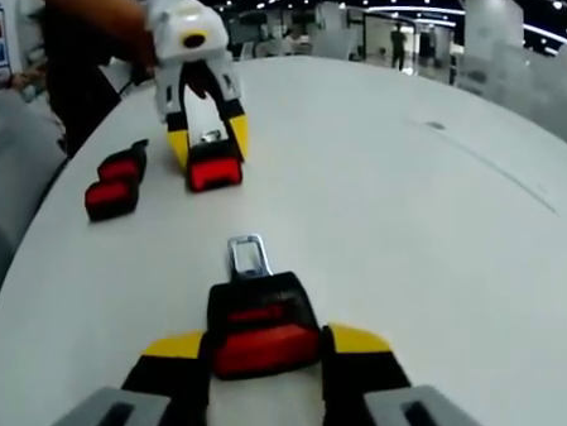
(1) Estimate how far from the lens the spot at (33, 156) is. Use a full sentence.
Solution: The camera is separated from the spot at (33, 156) by 275 mm.
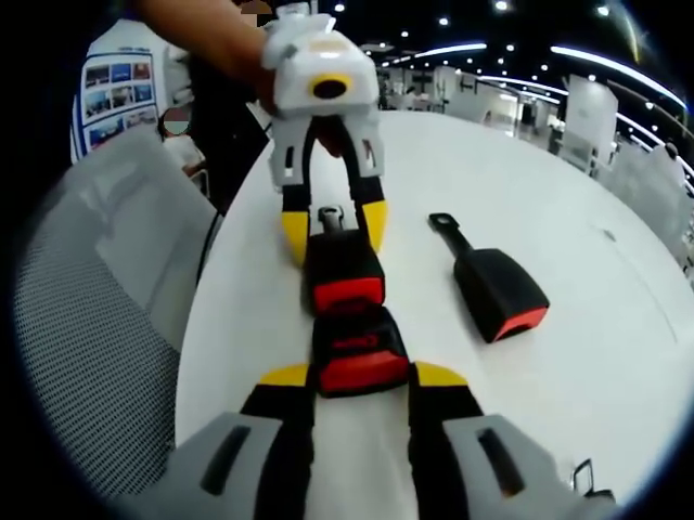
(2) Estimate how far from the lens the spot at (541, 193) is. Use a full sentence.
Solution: The camera is separated from the spot at (541, 193) by 307 mm.
